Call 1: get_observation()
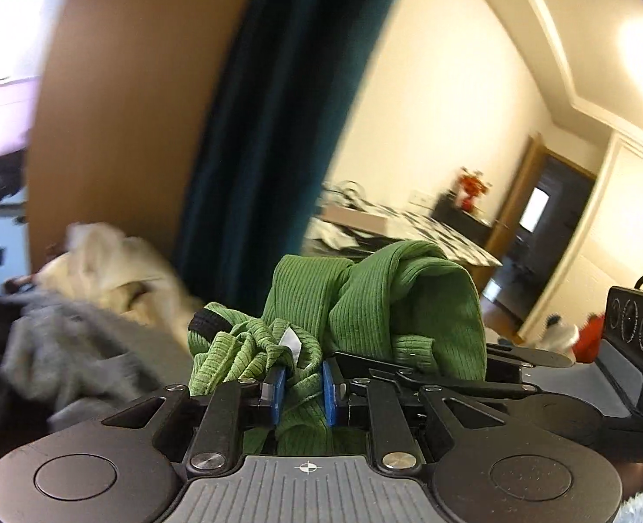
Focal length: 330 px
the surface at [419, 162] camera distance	186.5 cm.
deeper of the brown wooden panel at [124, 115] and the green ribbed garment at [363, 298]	The brown wooden panel.
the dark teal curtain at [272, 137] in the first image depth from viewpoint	50.5 cm.
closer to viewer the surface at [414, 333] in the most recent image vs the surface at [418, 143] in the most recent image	The surface at [414, 333] in the most recent image.
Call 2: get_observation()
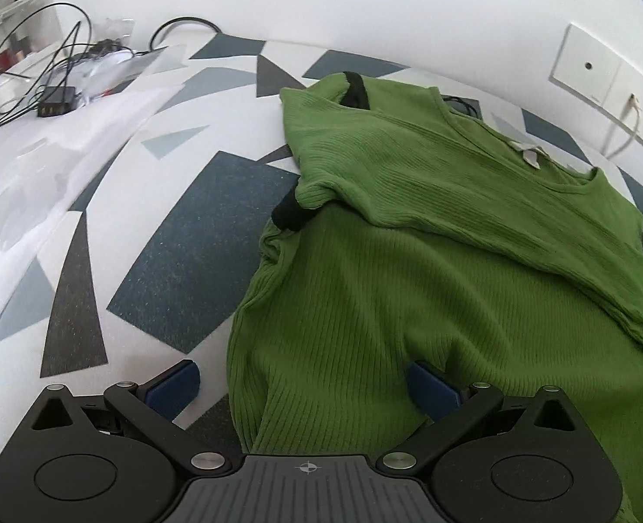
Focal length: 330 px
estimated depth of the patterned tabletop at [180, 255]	18.5 cm.
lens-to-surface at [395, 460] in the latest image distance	5.9 cm.
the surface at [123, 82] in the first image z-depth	39.1 cm.
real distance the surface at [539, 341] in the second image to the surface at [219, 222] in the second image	20.2 cm.
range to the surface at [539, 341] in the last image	14.2 cm.
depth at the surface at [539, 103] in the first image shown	249.7 cm.
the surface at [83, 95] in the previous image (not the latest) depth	35.6 cm.
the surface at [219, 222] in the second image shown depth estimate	20.0 cm.
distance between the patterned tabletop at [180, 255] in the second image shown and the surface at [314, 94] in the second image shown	17.1 cm.
